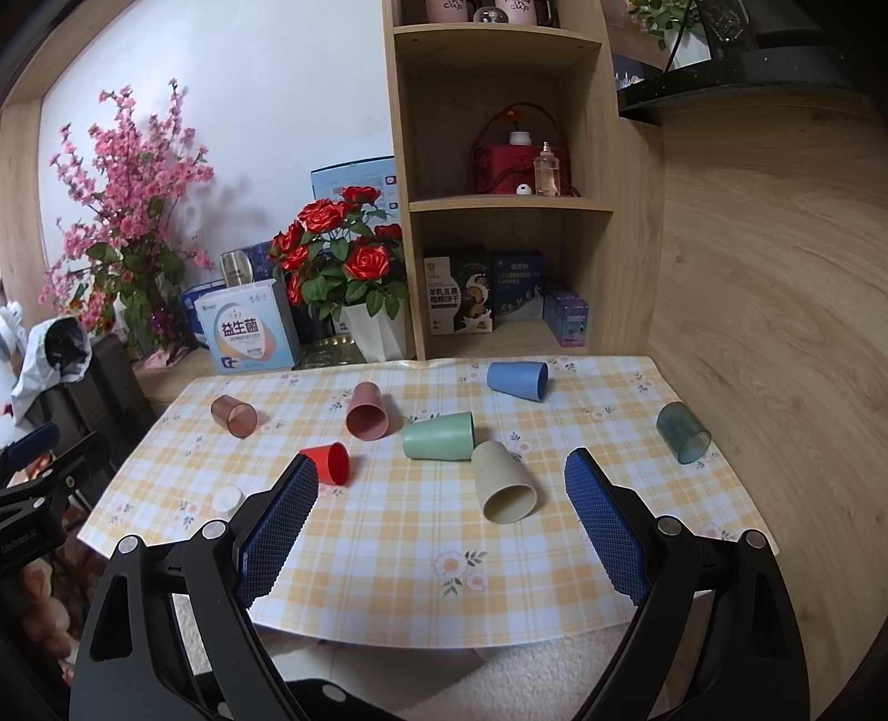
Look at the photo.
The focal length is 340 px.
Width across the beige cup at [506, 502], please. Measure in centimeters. 6.4 cm.
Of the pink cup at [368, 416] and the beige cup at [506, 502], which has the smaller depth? The beige cup.
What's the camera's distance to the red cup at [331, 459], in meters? 0.472 m.
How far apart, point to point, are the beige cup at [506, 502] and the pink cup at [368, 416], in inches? 11.3 in.
